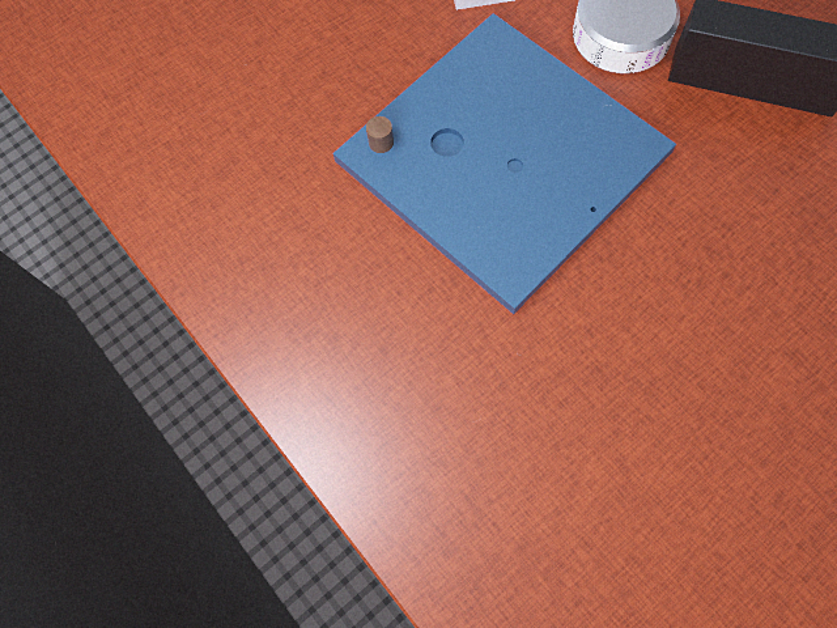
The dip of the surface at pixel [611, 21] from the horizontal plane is 0 deg.
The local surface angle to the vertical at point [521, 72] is 90 deg.
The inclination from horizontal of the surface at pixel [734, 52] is 90 deg.
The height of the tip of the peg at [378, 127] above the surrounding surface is 0.8 inches.
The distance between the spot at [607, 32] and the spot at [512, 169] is 5.6 inches.
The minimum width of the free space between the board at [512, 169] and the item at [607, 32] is 0.9 inches.
